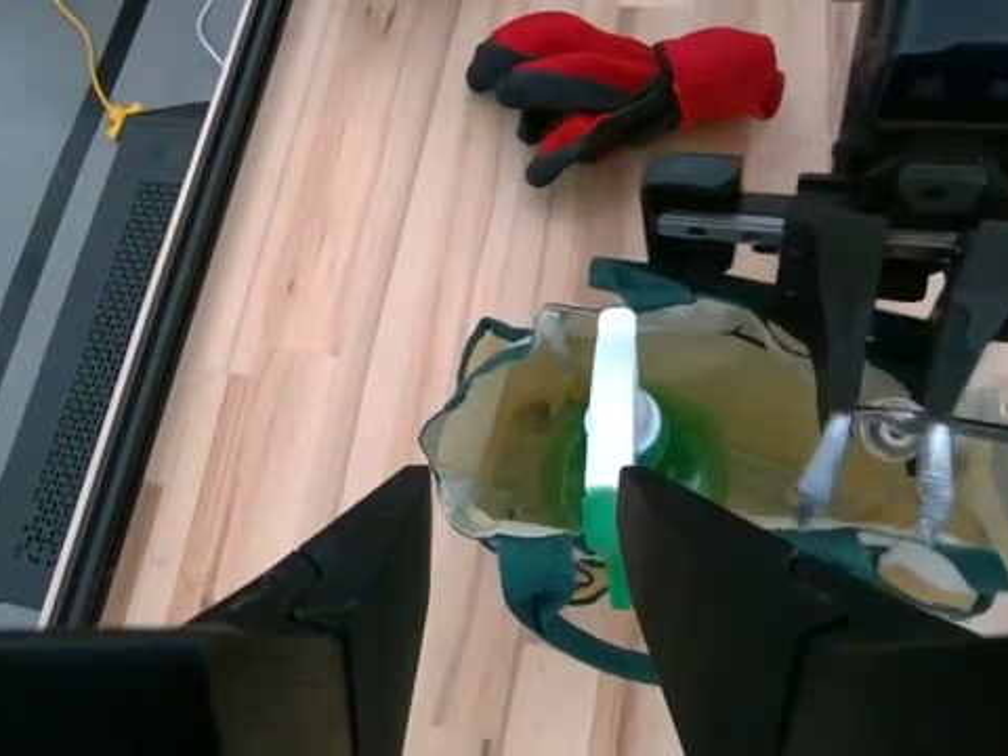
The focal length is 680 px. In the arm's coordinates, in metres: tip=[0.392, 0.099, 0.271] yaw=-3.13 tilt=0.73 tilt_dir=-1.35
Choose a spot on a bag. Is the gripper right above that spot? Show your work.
Bag: at (725, 368)
Where the gripper would land: (568, 570)
Error right in the image: about 0.061 m
Error up in the image: about 0.073 m
Image right, in the arm's axes = (cos(yaw), sin(yaw)) = (cos(-3.13), sin(-3.13)) = (-1.000, -0.012)
Image up, in the arm's axes = (-sin(yaw), cos(yaw)) = (0.012, -1.000)
Move = error right * image right + error up * image up = 0.061 * (-1.000, -0.012) + 0.073 * (0.012, -1.000) = (-0.060, -0.074) m
Target = tip + move = (0.392, 0.099) + (-0.060, -0.074) = (0.332, 0.025) m
Distance to move = sqrt((-0.060)^2 + (-0.074)^2) = 0.095 m
Lined up (within 0.02 m)? 0.095 >= 0.02, so no
